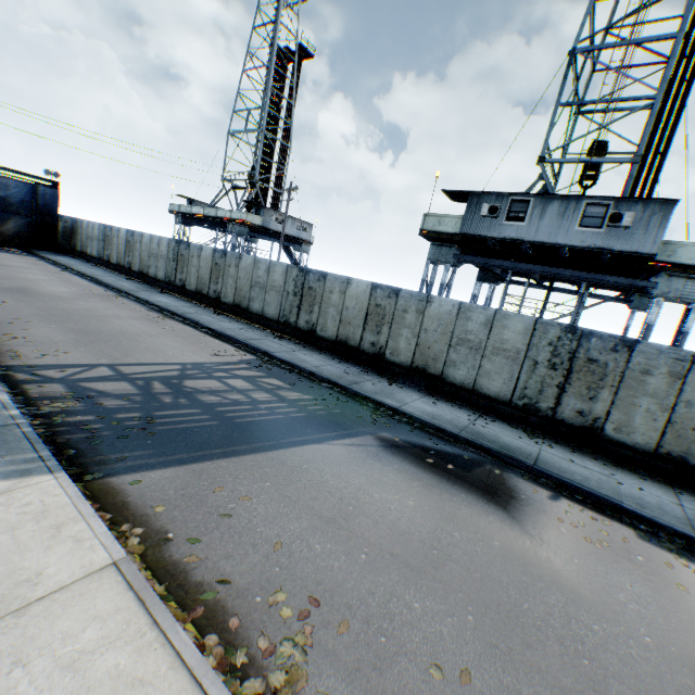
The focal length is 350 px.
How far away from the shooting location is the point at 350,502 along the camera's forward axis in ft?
19.2

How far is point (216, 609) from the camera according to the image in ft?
12.0

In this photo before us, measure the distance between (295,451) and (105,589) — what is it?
3919 millimetres

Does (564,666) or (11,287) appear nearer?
(564,666)

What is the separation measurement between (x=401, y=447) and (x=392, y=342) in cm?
601

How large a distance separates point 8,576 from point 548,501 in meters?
8.53

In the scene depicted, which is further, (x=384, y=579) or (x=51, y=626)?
(x=384, y=579)

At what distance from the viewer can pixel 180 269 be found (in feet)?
72.3

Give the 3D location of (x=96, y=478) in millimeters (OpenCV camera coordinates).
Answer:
(-3725, 1939, 5148)

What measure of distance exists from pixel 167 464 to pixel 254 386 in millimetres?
4432

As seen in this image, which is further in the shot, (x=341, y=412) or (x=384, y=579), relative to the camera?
(x=341, y=412)

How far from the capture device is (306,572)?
4.32 metres

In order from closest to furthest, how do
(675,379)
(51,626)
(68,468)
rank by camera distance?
(51,626), (68,468), (675,379)

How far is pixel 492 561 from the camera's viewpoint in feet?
17.0

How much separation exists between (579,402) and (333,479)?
8.08 m

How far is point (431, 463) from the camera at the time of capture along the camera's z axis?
25.7ft

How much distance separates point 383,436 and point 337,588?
183 inches

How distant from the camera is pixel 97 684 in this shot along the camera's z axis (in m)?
2.70

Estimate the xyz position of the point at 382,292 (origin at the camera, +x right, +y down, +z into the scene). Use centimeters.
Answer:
(140, -218, 1381)

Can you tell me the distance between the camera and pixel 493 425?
419 inches

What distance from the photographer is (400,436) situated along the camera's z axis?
8906 mm

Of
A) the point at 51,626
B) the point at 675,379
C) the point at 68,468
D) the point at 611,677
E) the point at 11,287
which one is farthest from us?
the point at 11,287

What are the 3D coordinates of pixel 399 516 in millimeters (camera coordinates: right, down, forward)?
(856, 2804, 5770)
